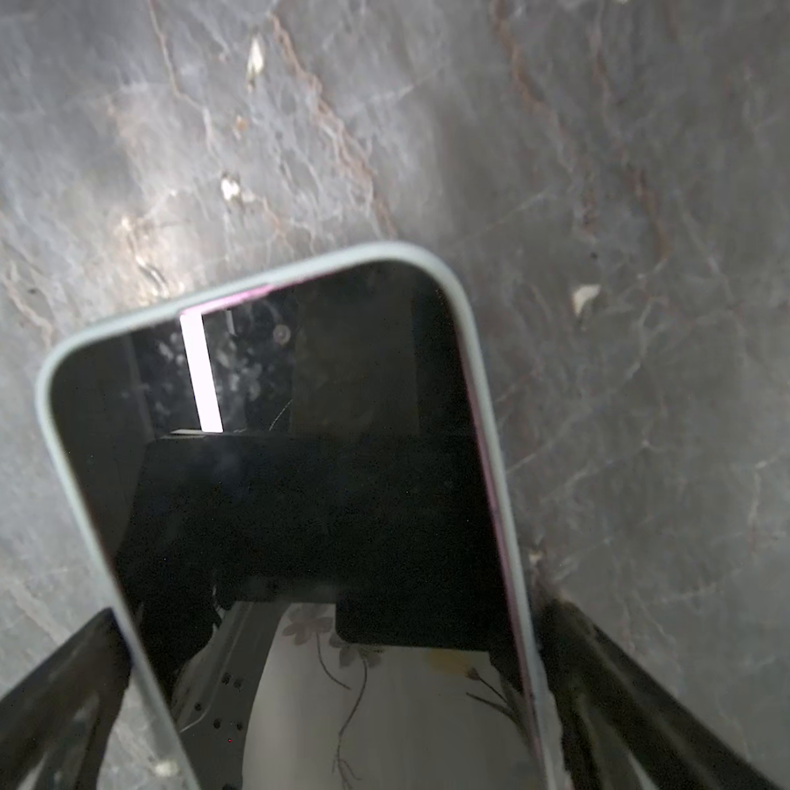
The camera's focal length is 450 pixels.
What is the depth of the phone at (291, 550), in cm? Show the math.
Actual size ≈ 8.5 cm
Edges: (110, 588), (509, 505)
Size in pixels = √((509 - 110)² + (588 - 505)²) = 408 px
Distance from the camera = focal length × actual size / size in pixels = 450 × 8.5 / 408 = 9.4 cm
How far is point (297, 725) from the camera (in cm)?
10.2
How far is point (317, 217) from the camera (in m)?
0.079
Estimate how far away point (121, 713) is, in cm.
10.2
